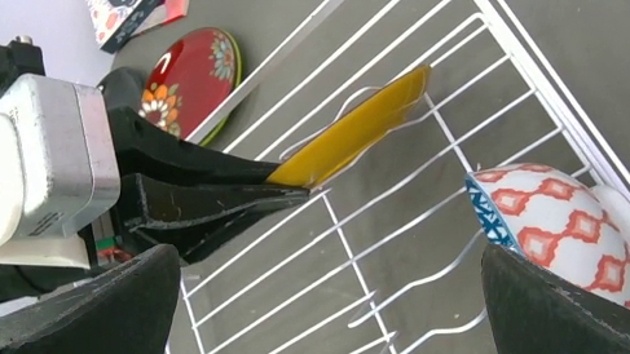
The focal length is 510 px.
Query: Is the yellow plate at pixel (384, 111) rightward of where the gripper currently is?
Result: Yep
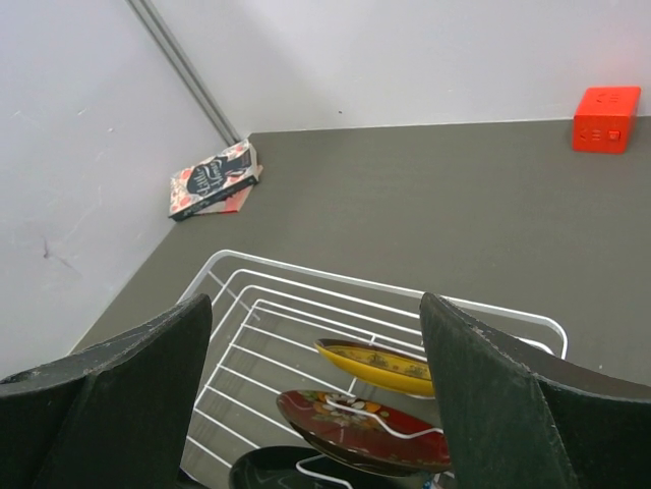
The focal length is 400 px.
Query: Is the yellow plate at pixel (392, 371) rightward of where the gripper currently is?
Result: Yep
